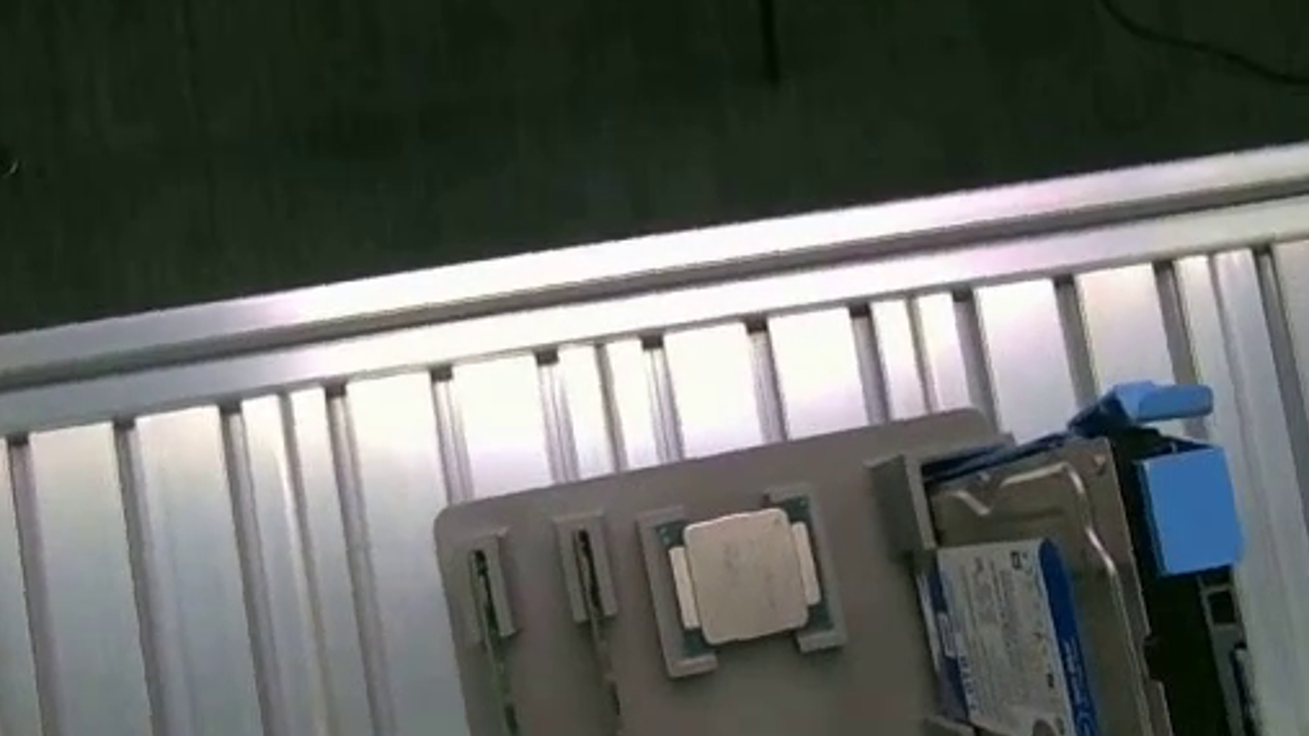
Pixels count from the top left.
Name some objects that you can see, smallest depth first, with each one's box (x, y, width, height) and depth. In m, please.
1. gray plastic block: [870, 455, 67, 98], 0.345 m
2. gray plastic block: [452, 532, 64, 116], 0.345 m
3. gray plastic block: [555, 511, 62, 114], 0.347 m
4. gray plastic block: [638, 506, 80, 173], 0.355 m
5. gray plastic block: [764, 483, 83, 170], 0.357 m

